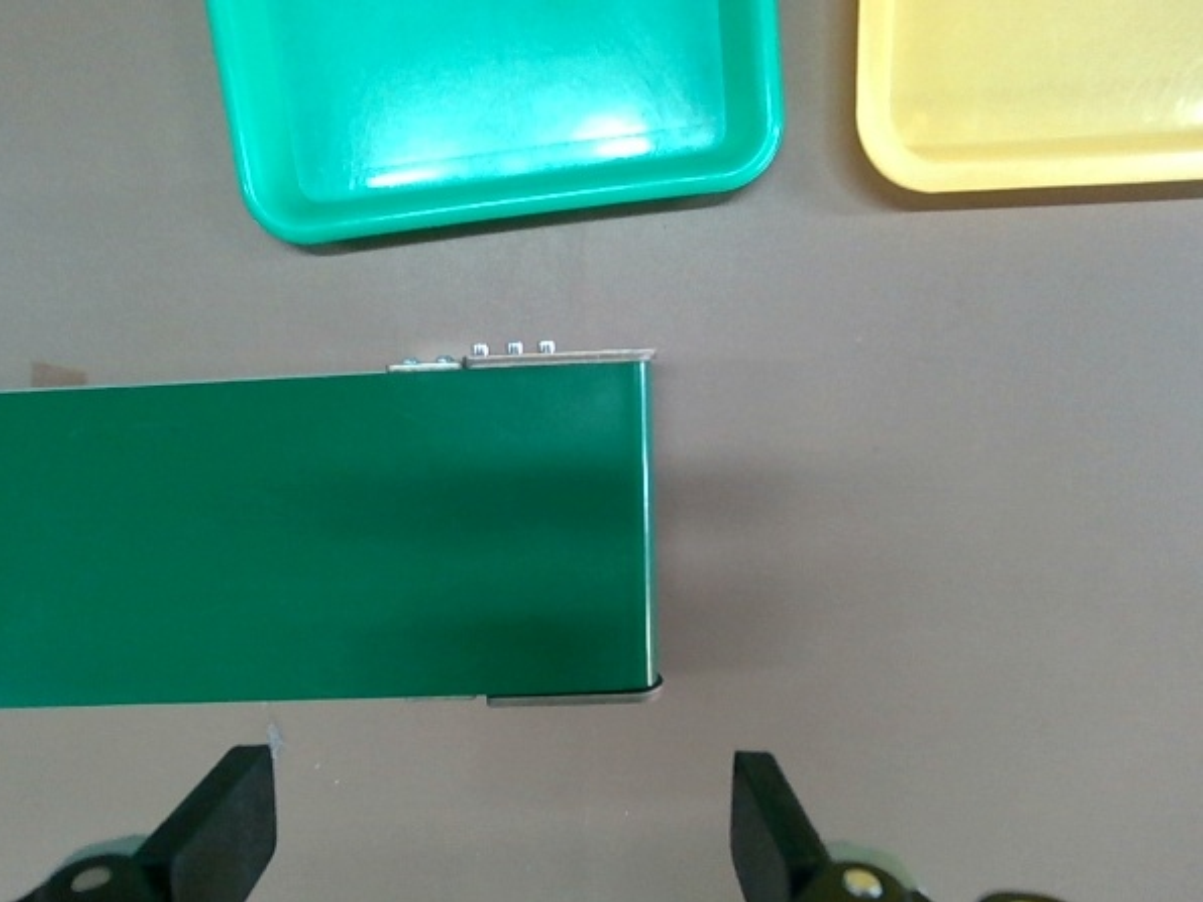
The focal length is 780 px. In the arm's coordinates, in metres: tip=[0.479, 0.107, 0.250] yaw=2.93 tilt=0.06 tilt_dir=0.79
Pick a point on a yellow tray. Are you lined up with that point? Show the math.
Yellow tray: pixel (981, 91)
Spot straight below the gripper: (547, 552)
Offset right in the image: about 0.207 m
Offset up in the image: about 0.207 m
Image right, in the arm's axes = (cos(yaw), sin(yaw)) = (cos(2.93), sin(2.93)) = (-0.978, 0.210)
Image up, in the arm's axes = (-sin(yaw), cos(yaw)) = (-0.210, -0.978)
Move = offset right * image right + offset up * image up = 0.207 * (-0.978, 0.210) + 0.207 * (-0.210, -0.978) = (-0.246, -0.159) m
Target = tip + move = (0.479, 0.107) + (-0.246, -0.159) = (0.233, -0.052) m
Distance to move = sqrt((-0.246)^2 + (-0.159)^2) = 0.293 m
Lined up (within 0.02 m)? 0.293 >= 0.02, so no
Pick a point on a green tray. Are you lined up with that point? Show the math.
Green tray: pixel (384, 116)
Spot straight below the gripper: (547, 552)
Offset right in the image: about -0.078 m
Offset up in the image: about 0.202 m
Image right, in the arm's axes = (cos(yaw), sin(yaw)) = (cos(2.93), sin(2.93)) = (-0.978, 0.210)
Image up, in the arm's axes = (-sin(yaw), cos(yaw)) = (-0.210, -0.978)
Move = offset right * image right + offset up * image up = -0.078 * (-0.978, 0.210) + 0.202 * (-0.210, -0.978) = (0.034, -0.214) m
Target = tip + move = (0.479, 0.107) + (0.034, -0.214) = (0.513, -0.107) m
Distance to move = sqrt(0.034^2 + (-0.214)^2) = 0.217 m
Lined up (within 0.02 m)? 0.217 >= 0.02, so no
